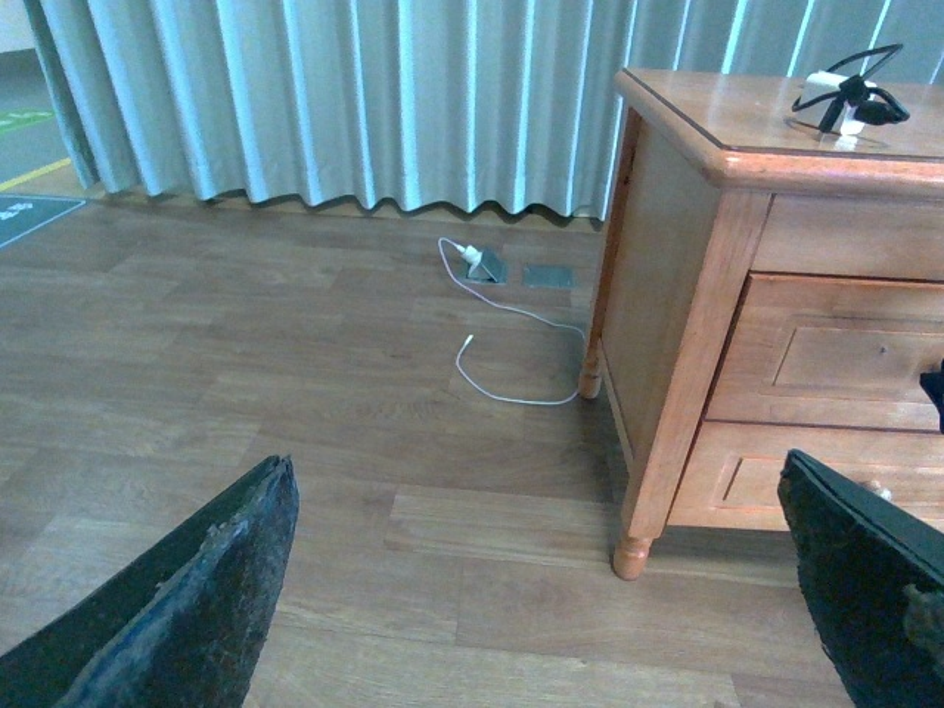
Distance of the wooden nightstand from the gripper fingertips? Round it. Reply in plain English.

The distance from the fingertips to the wooden nightstand is 45 cm.

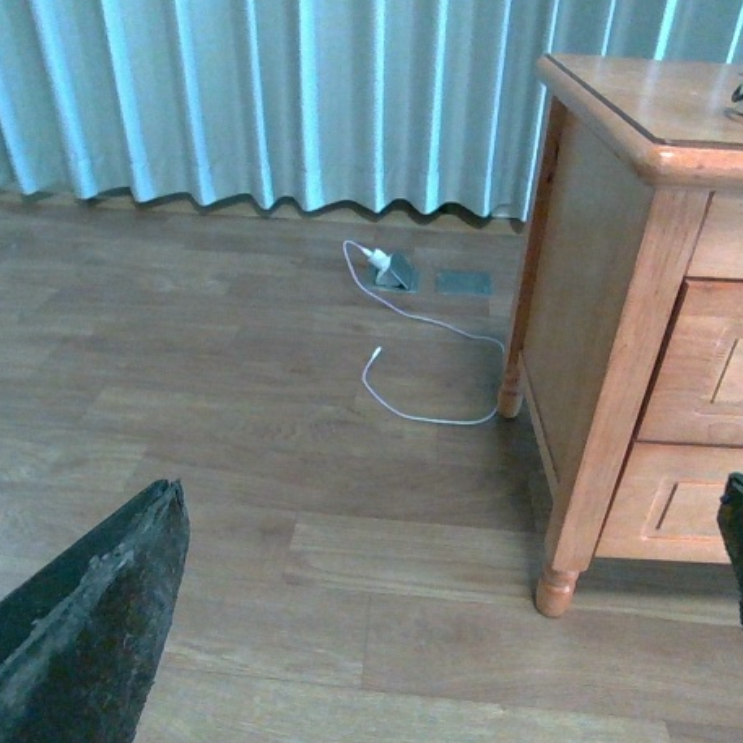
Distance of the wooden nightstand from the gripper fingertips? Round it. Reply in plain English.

The distance from the fingertips to the wooden nightstand is 45 cm.

